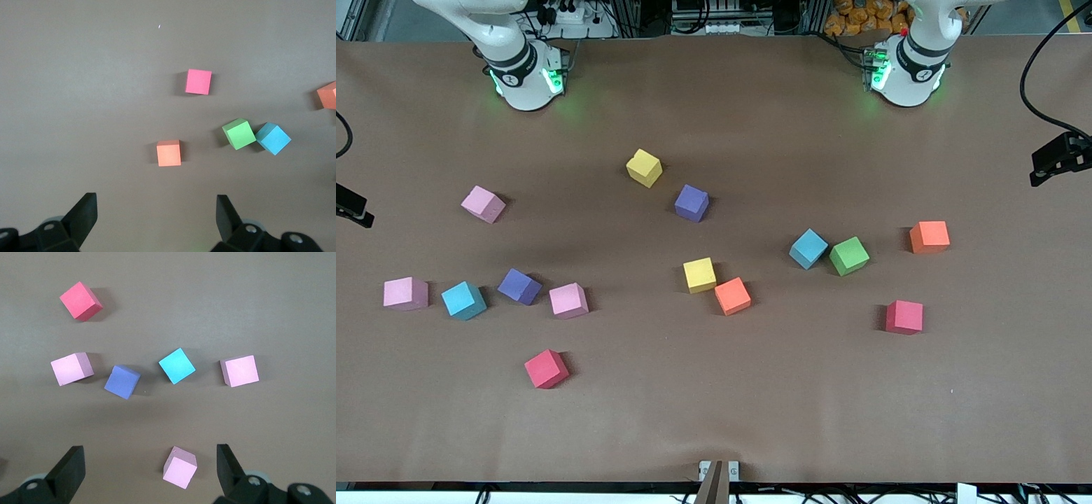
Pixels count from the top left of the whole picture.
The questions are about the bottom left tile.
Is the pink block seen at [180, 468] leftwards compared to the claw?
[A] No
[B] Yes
A
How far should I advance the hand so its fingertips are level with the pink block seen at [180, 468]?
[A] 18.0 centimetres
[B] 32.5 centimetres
B
